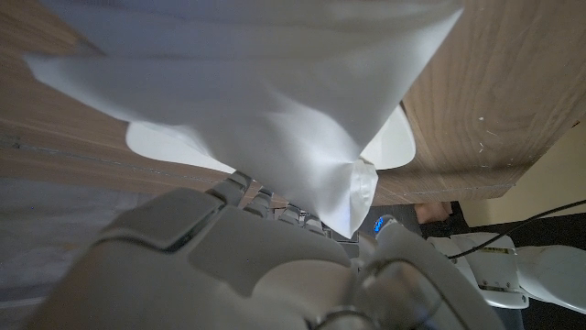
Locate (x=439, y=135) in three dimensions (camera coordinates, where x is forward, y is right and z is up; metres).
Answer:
(0.209, 0.146, 0.035)

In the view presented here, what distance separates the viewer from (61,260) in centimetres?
40.3

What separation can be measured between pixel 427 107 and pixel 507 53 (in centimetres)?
5.3

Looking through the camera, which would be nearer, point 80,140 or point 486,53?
point 486,53

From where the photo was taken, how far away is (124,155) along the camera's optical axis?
0.819 feet

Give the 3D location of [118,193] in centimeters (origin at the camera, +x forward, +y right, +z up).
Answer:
(49.0, -42.9, -4.8)

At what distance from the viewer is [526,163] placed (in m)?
0.29

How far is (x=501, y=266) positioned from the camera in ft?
0.91

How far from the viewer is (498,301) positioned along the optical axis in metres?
0.27

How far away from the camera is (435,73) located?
0.426 ft

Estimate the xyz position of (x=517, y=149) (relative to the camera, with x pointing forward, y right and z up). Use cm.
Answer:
(24.7, 26.8, 2.5)

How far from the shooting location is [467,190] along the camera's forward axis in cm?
47.6

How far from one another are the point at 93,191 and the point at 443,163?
68.5 centimetres

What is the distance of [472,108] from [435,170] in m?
0.18

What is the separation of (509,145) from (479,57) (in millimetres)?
184

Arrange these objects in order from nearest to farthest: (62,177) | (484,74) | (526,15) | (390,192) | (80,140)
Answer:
(526,15) < (484,74) < (80,140) < (62,177) < (390,192)

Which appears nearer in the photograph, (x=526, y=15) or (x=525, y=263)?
(x=526, y=15)

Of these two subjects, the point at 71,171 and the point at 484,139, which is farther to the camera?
the point at 71,171

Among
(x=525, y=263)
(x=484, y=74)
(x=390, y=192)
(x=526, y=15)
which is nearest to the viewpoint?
(x=526, y=15)

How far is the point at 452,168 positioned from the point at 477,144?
91 millimetres

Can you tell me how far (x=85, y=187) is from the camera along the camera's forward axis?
1.406 ft

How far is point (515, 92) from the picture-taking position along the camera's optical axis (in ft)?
0.48

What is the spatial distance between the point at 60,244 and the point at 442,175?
0.74 m
